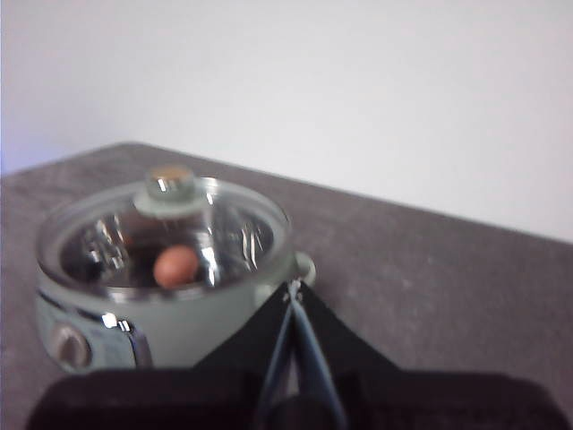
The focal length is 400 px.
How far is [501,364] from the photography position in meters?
0.451

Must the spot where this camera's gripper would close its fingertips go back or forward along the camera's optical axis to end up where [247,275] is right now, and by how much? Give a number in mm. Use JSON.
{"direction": "forward", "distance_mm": 208}

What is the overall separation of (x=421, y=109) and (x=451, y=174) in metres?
0.136

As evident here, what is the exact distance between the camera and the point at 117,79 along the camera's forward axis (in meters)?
1.033

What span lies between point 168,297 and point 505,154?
64.3 centimetres

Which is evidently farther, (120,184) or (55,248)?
(120,184)

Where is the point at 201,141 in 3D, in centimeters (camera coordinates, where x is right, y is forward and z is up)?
(-22.7, 100.0, 17.8)

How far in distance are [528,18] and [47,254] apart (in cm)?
72.2

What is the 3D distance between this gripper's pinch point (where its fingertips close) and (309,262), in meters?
0.257

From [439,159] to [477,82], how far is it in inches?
5.85

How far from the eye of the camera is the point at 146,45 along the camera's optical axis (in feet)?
3.138

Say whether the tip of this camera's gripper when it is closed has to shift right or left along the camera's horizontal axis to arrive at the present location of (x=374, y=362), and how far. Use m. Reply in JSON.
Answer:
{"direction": "right", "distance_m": 0.017}

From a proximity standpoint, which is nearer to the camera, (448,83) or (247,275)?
(247,275)

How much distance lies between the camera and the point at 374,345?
0.468 metres

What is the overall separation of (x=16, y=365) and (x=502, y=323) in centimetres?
55.6

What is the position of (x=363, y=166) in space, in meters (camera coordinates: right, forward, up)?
(0.145, 0.842, 0.099)

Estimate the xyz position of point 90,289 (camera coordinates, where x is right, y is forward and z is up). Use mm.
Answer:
(-157, 315, -59)

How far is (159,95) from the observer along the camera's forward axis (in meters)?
0.998

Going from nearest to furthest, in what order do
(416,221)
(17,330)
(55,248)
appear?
(55,248) < (17,330) < (416,221)

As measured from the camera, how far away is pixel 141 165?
93.7 cm

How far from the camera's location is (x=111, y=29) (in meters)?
0.979

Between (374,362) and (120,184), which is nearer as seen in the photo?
(374,362)

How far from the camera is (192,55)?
36.00 inches

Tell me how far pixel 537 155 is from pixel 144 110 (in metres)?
0.885

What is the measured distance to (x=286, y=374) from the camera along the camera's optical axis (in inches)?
4.47

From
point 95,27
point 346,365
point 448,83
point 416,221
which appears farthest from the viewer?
point 95,27

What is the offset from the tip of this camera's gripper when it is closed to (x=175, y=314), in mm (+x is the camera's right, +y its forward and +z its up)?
(-92, 181, -53)
